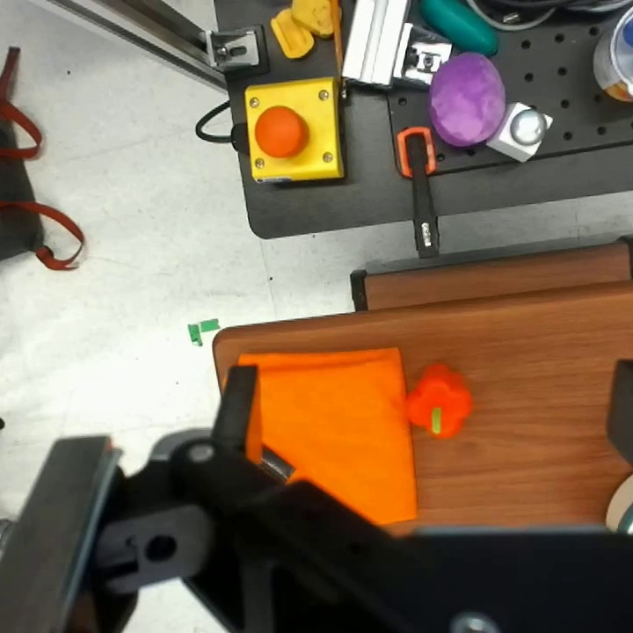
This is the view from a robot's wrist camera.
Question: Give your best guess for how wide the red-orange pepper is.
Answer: 4.4cm

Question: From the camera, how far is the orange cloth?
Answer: 55.7cm

